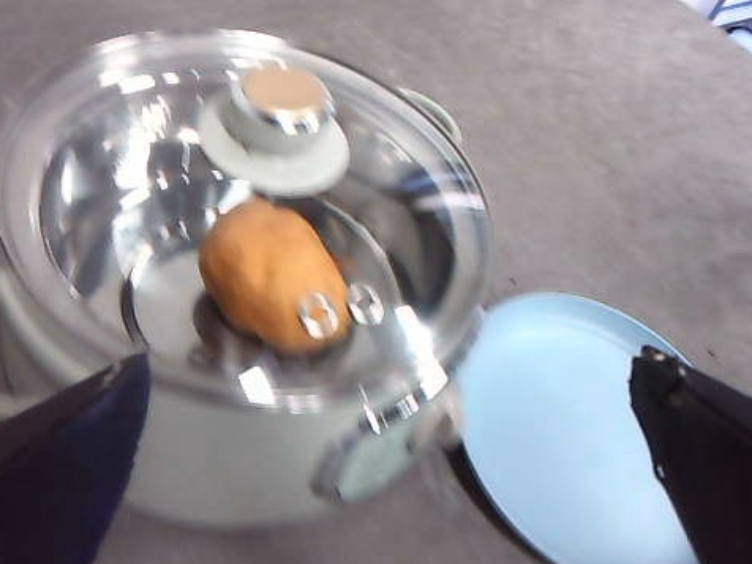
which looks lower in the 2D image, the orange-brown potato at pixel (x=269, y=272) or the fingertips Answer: the fingertips
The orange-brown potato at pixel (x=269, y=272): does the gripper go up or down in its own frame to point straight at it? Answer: down
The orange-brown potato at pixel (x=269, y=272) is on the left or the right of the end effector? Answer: left
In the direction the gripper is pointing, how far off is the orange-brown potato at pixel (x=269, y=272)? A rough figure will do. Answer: 0.22 m
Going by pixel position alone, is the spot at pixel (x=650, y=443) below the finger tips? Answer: yes
